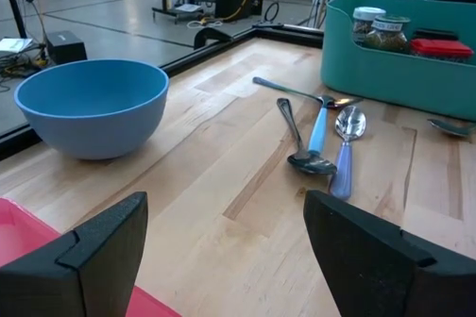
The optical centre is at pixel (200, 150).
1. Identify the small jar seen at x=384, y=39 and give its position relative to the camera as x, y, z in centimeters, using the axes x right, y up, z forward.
(25.7, 15.5, 42.2)
